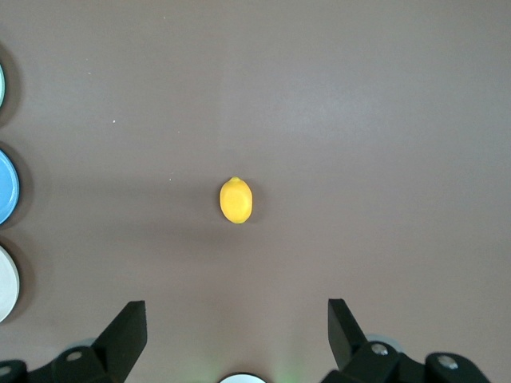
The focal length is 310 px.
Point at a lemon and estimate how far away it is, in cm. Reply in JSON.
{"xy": [235, 191], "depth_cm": 58.6}
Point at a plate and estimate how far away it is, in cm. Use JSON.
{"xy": [9, 277], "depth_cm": 64.5}
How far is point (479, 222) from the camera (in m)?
0.623
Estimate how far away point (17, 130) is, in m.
0.615
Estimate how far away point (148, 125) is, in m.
0.608
